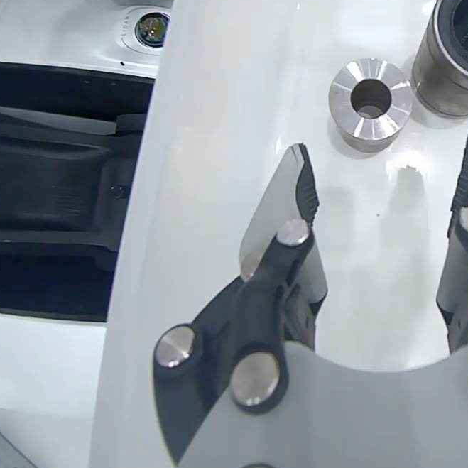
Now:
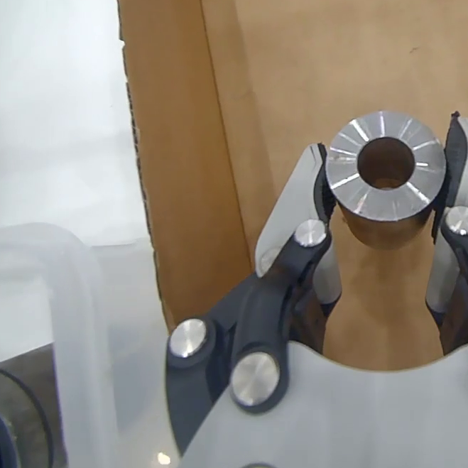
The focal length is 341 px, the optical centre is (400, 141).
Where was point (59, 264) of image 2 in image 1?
out of view
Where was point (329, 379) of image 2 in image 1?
on the gripper
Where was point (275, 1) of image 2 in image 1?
out of view
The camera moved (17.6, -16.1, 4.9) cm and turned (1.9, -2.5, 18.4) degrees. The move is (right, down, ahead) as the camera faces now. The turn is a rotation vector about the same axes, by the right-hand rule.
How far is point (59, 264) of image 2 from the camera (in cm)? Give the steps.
In image 1: out of view, so can't triangulate
Estimated depth ≈ 7.7 cm
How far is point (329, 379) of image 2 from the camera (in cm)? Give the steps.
In image 1: it moves with the camera, so can't triangulate
Estimated depth ≈ 5.7 cm
